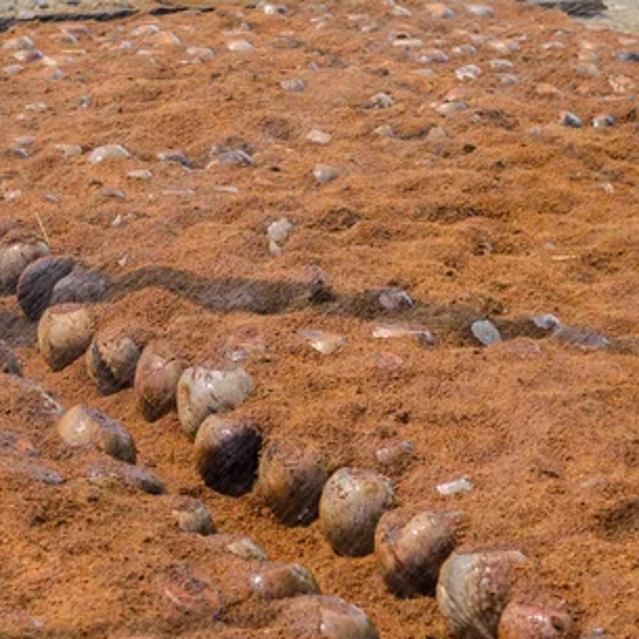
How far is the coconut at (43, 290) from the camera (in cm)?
475.4
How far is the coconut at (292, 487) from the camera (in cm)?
372.1
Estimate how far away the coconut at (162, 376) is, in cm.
416.8
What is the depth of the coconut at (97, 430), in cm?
375.2
